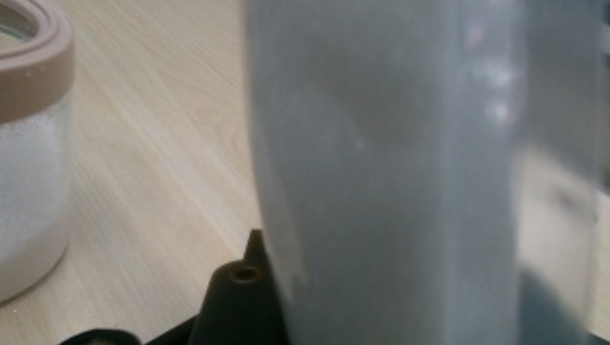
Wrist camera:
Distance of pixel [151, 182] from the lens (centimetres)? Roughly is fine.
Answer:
23 centimetres
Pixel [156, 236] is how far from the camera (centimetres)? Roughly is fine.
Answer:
20 centimetres
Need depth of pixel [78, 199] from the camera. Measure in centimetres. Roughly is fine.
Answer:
20 centimetres
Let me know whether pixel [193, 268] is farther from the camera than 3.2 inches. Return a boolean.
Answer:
true
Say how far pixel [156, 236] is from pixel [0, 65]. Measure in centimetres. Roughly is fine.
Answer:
11 centimetres
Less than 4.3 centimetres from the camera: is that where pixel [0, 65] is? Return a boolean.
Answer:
false
